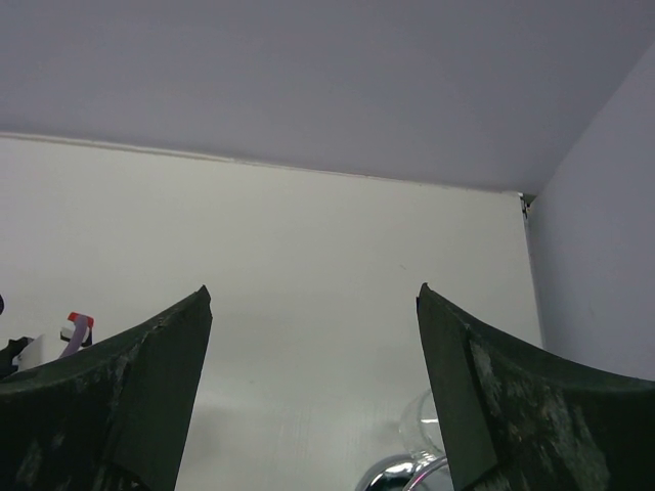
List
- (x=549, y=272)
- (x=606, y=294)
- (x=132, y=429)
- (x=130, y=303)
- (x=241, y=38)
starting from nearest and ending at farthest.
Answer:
(x=132, y=429) → (x=606, y=294) → (x=241, y=38) → (x=130, y=303) → (x=549, y=272)

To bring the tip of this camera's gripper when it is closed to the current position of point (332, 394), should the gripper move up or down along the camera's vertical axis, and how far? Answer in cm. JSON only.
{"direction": "down", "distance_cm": 17.6}

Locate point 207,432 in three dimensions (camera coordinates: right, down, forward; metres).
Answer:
(-0.156, 0.234, 0.506)

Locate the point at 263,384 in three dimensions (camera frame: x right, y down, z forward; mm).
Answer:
(-90, 184, 539)

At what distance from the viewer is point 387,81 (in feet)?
1.881

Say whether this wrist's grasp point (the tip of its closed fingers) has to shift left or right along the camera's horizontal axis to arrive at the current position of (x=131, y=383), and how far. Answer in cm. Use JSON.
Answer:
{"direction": "left", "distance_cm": 3.9}

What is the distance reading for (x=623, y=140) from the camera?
20.37 inches

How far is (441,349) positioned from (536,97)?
0.568 m

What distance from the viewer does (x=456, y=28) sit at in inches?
19.64

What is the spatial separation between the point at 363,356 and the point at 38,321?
47.2cm

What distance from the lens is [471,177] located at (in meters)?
0.708

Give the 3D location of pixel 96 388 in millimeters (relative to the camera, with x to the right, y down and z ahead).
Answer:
(-45, 27, 76)

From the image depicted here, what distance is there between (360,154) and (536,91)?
0.282 m

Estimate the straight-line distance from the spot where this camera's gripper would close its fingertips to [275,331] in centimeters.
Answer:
44.6

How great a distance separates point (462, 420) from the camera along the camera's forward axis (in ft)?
0.331

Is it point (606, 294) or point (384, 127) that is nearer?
point (606, 294)

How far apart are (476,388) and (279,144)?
0.663 meters

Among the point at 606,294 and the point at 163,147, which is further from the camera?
the point at 163,147

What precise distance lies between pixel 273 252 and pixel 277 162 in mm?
193

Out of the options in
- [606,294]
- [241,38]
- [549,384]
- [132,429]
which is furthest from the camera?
[241,38]

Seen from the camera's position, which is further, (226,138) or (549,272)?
(226,138)

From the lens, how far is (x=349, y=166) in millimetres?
727

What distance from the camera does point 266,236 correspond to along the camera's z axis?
661 millimetres

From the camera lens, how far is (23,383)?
74 millimetres

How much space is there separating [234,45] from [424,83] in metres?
0.272

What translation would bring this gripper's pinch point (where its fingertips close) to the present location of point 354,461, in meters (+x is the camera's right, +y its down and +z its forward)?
(0.036, 0.246, 0.345)

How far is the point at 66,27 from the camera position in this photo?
0.569 meters
